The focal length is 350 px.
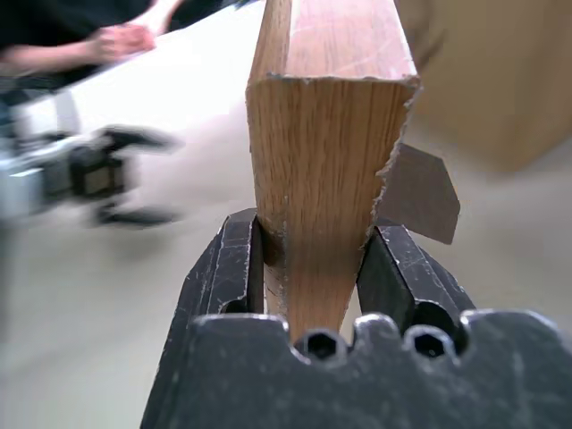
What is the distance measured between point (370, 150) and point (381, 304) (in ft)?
0.112

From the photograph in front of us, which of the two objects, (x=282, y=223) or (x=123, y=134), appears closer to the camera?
(x=282, y=223)

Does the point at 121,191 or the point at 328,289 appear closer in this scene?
the point at 328,289

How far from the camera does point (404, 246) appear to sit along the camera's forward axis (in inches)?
3.05

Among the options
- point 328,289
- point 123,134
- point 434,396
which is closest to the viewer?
point 434,396

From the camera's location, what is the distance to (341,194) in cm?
7.1

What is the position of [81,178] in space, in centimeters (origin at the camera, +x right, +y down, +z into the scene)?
(-17.1, -3.1, 29.9)

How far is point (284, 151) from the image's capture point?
6.6 cm

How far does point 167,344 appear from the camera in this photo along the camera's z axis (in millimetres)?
60

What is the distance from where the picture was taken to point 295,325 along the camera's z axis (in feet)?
0.389

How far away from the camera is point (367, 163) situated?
66 mm

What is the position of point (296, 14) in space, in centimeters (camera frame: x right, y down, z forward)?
(0.3, -4.1, 7.1)

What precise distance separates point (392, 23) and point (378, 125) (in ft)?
0.078

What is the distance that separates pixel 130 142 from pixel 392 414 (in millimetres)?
318

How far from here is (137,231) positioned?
0.341 metres

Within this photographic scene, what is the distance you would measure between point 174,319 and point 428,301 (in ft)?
0.148

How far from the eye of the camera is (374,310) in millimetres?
81

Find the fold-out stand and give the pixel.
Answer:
[419, 194]
